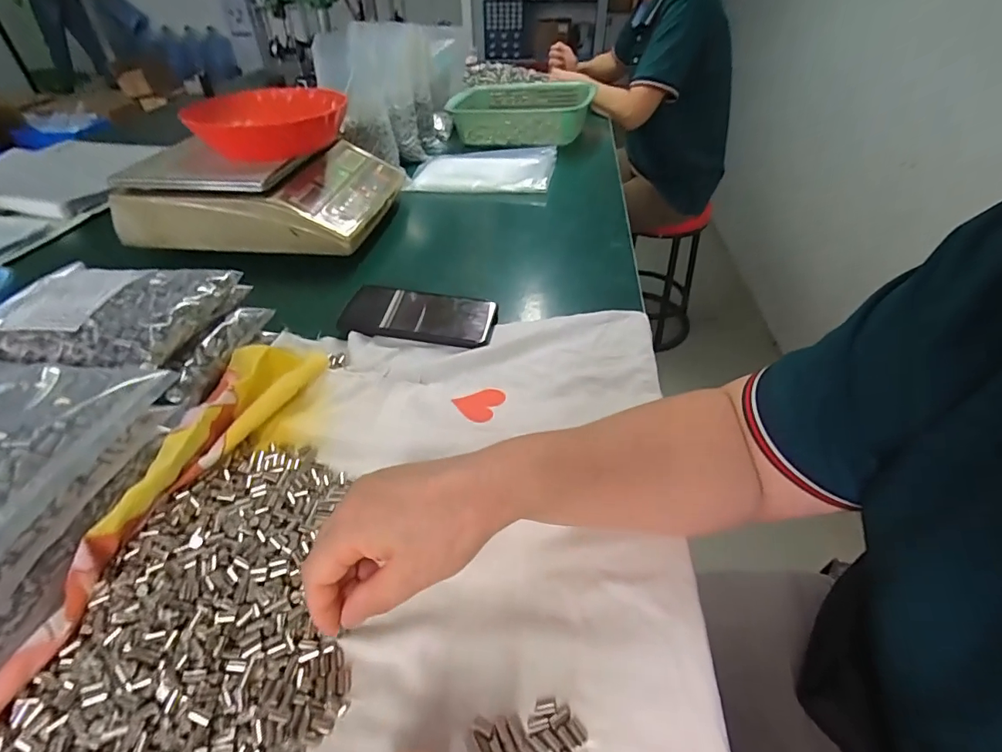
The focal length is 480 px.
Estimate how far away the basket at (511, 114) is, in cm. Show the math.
Opposite edges: (444, 108), (590, 105)
Real span parallel to the image plane ≈ 32.5 cm
Span in the image = √((590 - 444)² + (108 - 105)²) = 146 px
Depth = focal length × real span / span in the image = 480 × 32.5 / 146 = 106.8 cm
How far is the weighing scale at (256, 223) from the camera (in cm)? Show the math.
Opposite edges: (117, 238), (407, 177)
Real span parallel to the image plane ≈ 44.6 cm
Span in the image = √((407 - 117)² + (238 - 177)²) = 296 px
Depth = focal length × real span / span in the image = 480 × 44.6 / 296 = 72.3 cm
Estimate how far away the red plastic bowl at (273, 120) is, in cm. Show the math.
Opposite edges: (179, 119), (347, 109)
Real span parallel to the image plane ≈ 24.5 cm
Span in the image = √((347 - 179)² + (119 - 109)²) = 168 px
Depth = focal length × real span / span in the image = 480 × 24.5 / 168 = 70.0 cm
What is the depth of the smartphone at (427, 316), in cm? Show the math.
Opposite edges: (345, 307), (495, 324)
Real span parallel to the image plane ≈ 16.5 cm
Span in the image = √((495 - 345)² + (324 - 307)²) = 151 px
Depth = focal length × real span / span in the image = 480 × 16.5 / 151 = 52.5 cm
